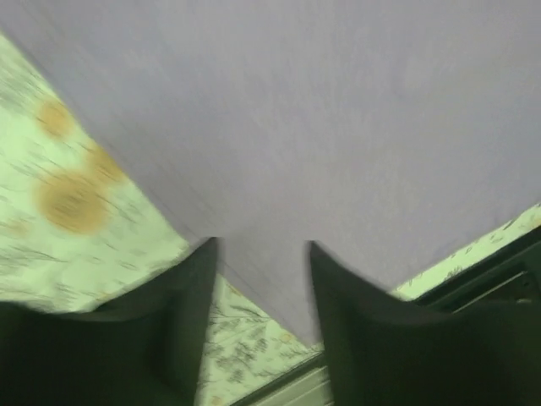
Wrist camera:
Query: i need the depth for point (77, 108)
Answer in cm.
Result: ~19.8 cm
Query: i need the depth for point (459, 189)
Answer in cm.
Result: ~24.7 cm
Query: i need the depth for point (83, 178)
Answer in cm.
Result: ~21.5 cm
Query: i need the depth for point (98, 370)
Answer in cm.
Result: ~5.2 cm
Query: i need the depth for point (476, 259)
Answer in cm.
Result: ~27.4 cm
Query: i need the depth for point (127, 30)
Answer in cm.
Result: ~18.5 cm
